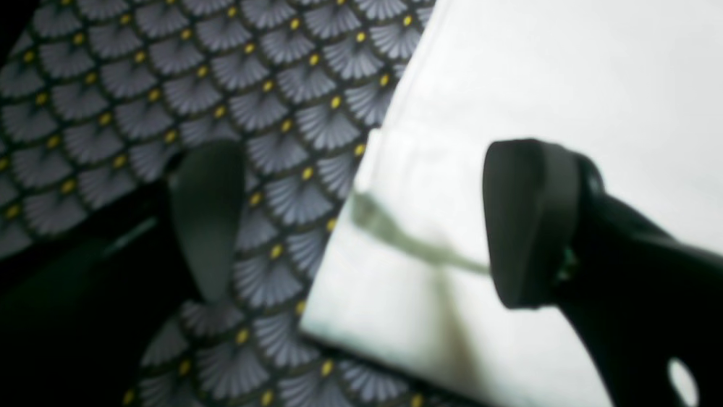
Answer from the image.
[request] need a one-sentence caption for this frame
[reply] White fabric lies on a dark patterned surface between two black gripper fingers.
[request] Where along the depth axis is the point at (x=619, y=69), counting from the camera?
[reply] 18.7 centimetres
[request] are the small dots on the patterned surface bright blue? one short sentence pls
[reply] No, the small dots are yellow.
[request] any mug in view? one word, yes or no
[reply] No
